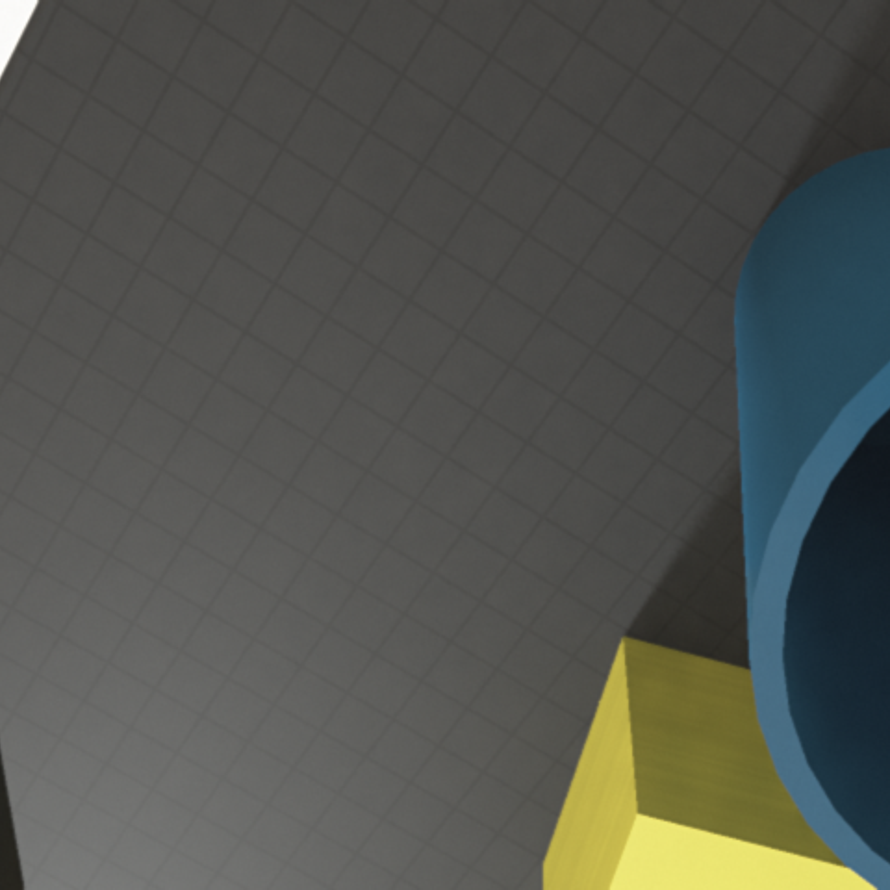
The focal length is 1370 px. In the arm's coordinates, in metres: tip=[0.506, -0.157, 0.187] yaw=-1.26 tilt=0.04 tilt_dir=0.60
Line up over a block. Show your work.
Block: at (683, 790)
Where the gripper would land: (552, 323)
Offset right in the picture ≈ 0.021 m
Offset up in the picture ≈ -0.061 m
Picture right, in the arm's axes = (cos(yaw), sin(yaw)) = (cos(-1.26), sin(-1.26)) = (0.306, -0.952)
Picture up, in the arm's axes = (-sin(yaw), cos(yaw)) = (0.952, 0.306)
Move = offset right × picture right + offset up × picture up = 0.021 × (0.306, -0.952) + (-0.061) × (0.952, 0.306) = (-0.052, -0.039) m
New position = tip + move = (0.506, -0.157) + (-0.052, -0.039) = (0.454, -0.196) m
Distance to move = √((-0.052)² + (-0.039)²) = 0.065 m
Lined up before the move (within 0.02 m)? 0.065 ≥ 0.02, so no
